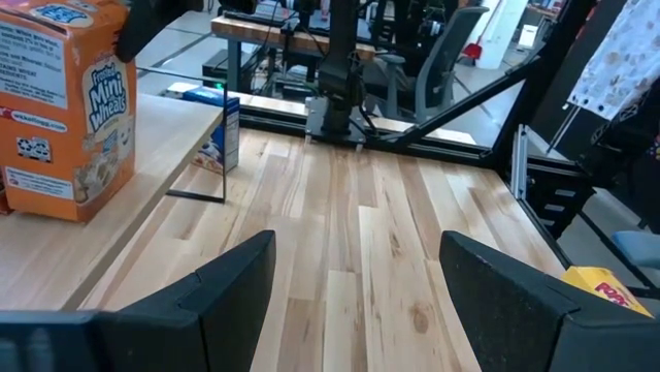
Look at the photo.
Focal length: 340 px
<question>Q: in the gripper frame, how should the end effector translate to align with the yellow box at pixel (594, 279)? I need it in inches. Digits only. Count left and down as positive.</question>
<answer>[-9.0, +4.9]</answer>
